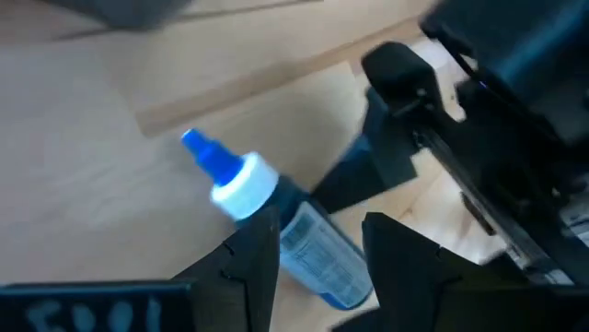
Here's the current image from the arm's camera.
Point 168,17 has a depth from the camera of thirteen centimetres.
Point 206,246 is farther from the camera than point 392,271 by five centimetres.
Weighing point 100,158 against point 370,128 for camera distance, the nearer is point 100,158.
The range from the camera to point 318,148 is nineteen centimetres.
